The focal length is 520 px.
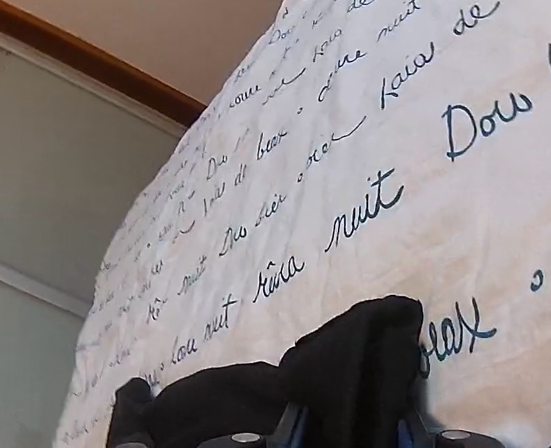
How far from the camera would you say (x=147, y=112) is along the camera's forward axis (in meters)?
1.618

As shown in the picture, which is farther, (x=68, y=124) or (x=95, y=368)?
(x=68, y=124)

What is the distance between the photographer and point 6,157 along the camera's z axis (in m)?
1.250

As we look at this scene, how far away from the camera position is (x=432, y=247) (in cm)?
15.7

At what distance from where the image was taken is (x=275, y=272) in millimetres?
254

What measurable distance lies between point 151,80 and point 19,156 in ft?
1.680

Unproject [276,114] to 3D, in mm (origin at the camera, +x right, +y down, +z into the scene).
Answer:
(-1, -81, 382)

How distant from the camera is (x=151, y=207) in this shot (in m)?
0.696

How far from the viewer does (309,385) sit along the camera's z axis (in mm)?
133

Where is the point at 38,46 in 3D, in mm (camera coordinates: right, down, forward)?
(-763, -575, 1478)

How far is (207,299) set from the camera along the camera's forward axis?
0.330m

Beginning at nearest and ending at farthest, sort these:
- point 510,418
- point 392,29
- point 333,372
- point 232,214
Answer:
1. point 510,418
2. point 333,372
3. point 392,29
4. point 232,214

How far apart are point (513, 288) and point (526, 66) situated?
0.082m

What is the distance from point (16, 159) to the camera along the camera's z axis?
1.265 metres

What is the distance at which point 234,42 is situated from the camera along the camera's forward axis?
4.892ft

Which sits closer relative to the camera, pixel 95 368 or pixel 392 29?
pixel 392 29

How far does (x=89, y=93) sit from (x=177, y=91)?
0.285m

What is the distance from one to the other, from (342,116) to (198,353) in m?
0.156

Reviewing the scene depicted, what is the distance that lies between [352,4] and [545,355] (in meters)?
0.318

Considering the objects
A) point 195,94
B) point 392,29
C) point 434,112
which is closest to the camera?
point 434,112

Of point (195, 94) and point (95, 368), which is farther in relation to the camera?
point (195, 94)

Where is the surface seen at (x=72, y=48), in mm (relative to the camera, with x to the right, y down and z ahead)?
(-654, -565, 1515)

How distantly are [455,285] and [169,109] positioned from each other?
1.601m
